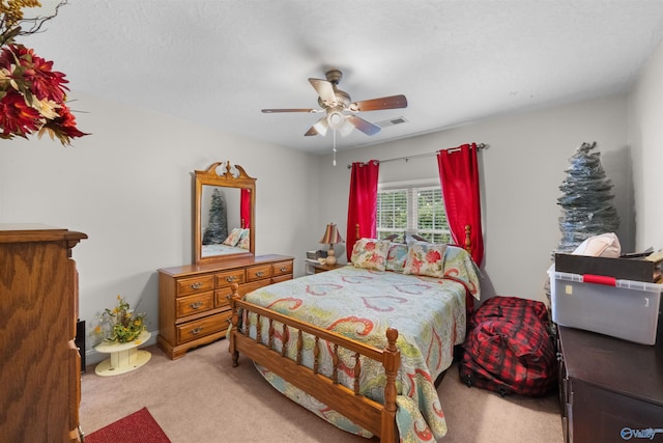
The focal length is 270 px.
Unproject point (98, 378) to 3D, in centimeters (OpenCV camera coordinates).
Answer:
(-200, 134, 233)

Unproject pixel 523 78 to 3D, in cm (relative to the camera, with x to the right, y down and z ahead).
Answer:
(157, -117, 222)

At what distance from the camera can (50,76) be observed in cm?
66

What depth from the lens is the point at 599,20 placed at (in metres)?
1.57

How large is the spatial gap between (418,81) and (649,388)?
224 centimetres

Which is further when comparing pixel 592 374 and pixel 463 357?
pixel 463 357

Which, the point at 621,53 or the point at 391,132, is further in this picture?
the point at 391,132

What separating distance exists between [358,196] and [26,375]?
3.84 meters

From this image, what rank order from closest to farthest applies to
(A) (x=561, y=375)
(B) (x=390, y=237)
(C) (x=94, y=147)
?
(A) (x=561, y=375) → (C) (x=94, y=147) → (B) (x=390, y=237)

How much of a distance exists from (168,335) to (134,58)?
249cm

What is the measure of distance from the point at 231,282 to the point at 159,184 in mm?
1357

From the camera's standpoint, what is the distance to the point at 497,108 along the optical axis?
2.82 meters

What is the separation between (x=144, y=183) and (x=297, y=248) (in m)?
2.38

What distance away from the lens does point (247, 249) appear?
379cm

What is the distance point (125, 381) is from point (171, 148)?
7.61 ft

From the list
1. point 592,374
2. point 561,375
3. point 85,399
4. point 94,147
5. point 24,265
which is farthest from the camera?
point 94,147

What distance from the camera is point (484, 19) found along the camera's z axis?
61.6 inches

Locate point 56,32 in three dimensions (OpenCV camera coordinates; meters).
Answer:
(-1.70, -1.17, 1.68)

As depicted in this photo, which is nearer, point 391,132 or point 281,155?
point 391,132

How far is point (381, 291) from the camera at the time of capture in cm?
250

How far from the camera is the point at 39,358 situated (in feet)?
2.01

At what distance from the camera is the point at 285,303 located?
2.19 m

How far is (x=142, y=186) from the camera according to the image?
2881 mm
